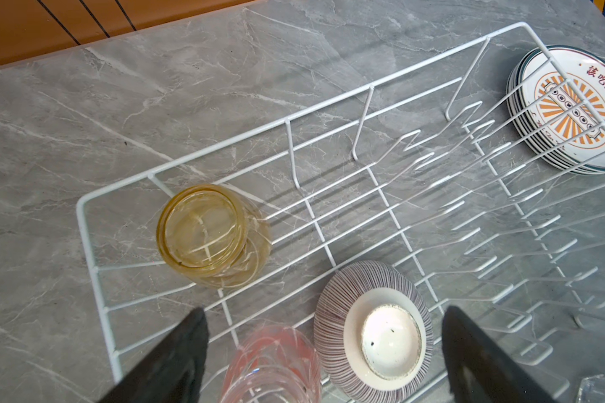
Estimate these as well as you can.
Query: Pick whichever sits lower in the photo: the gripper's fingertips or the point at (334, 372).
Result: The point at (334, 372) is lower in the photo.
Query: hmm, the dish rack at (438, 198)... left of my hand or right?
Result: Right, I think.
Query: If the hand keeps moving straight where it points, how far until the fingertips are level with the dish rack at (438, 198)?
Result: About 235 millimeters along the axis.
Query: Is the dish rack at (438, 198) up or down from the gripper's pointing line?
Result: The gripper should go down.
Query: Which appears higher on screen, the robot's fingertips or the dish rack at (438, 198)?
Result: In the frame, the dish rack at (438, 198) appears higher than the robot's fingertips.
